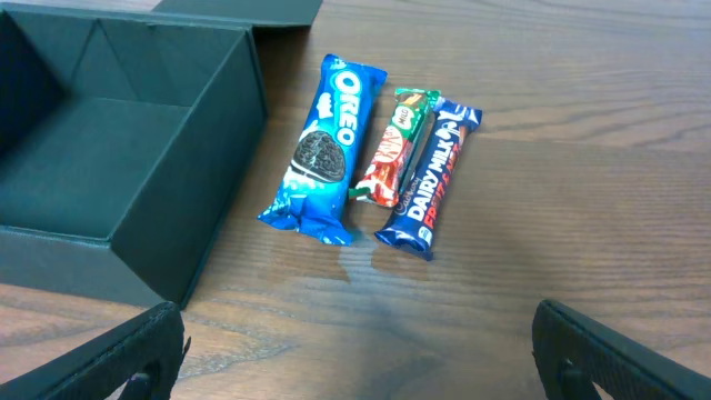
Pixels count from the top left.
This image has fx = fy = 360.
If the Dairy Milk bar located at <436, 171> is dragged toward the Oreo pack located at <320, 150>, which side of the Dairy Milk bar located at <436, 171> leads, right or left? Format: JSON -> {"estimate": "left"}
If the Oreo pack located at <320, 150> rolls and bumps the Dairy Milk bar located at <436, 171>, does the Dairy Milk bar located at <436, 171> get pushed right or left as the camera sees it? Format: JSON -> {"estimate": "right"}
